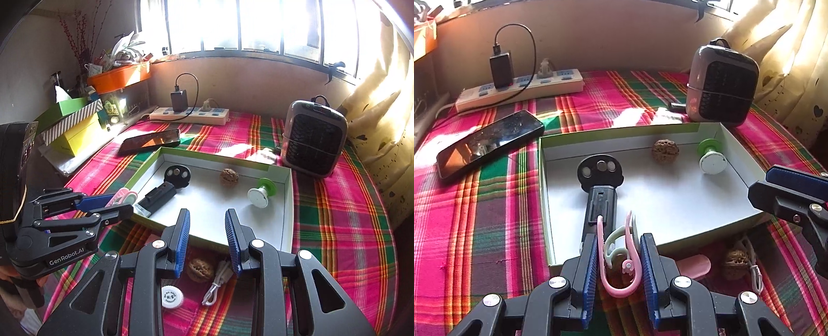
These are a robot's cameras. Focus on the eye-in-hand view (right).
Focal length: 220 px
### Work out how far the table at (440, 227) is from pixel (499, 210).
Around 77 mm.

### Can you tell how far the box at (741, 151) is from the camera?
Around 254 mm.

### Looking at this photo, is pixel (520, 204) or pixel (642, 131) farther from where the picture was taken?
Pixel (642, 131).

